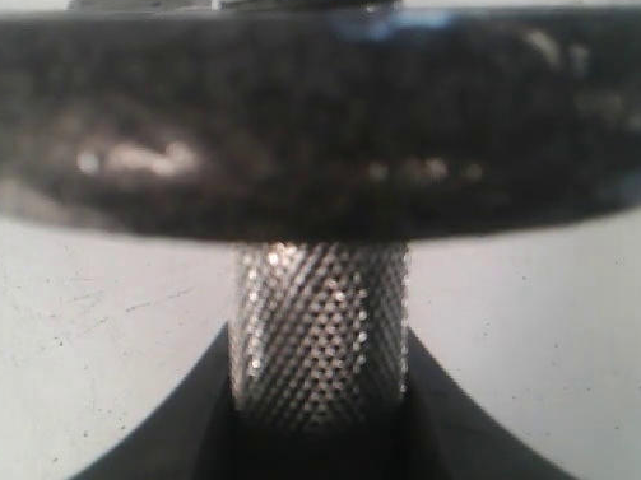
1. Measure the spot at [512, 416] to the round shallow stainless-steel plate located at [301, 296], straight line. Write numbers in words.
round shallow stainless-steel plate not found
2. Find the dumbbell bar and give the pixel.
[320, 329]
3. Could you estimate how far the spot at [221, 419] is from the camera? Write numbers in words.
three inches
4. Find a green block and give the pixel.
not in view
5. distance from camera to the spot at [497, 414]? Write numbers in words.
seven inches
